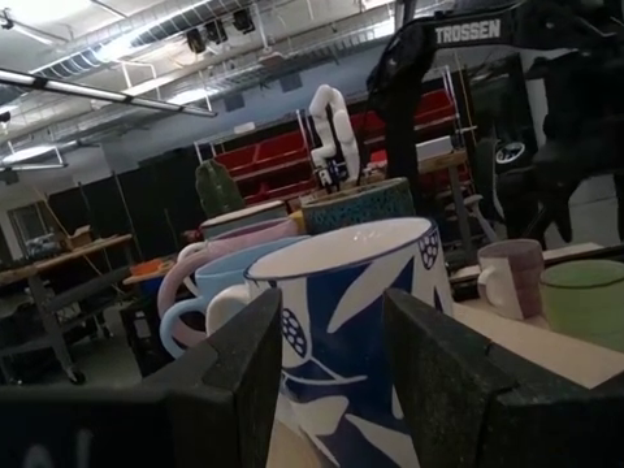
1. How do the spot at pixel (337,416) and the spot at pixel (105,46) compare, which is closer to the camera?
the spot at pixel (337,416)
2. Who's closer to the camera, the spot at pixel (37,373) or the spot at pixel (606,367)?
the spot at pixel (606,367)
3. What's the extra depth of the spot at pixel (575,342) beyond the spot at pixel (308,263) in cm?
about 7.2 cm
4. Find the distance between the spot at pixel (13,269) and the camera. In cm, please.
about 335.3 cm
